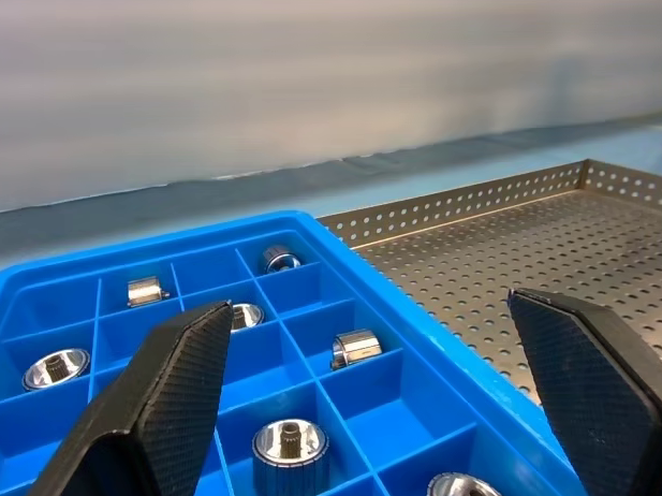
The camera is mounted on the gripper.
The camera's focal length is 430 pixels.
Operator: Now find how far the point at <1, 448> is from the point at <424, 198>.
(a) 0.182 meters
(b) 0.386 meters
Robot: b
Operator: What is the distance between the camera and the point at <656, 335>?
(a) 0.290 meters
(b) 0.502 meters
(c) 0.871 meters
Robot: a
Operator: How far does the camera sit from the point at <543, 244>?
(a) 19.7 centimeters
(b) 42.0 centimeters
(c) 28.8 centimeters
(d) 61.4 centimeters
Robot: b
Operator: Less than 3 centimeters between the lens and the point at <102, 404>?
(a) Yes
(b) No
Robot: b
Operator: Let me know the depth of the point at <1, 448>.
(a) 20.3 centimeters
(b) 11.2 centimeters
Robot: a
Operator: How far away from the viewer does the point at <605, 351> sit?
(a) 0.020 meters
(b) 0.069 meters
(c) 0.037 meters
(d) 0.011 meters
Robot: b
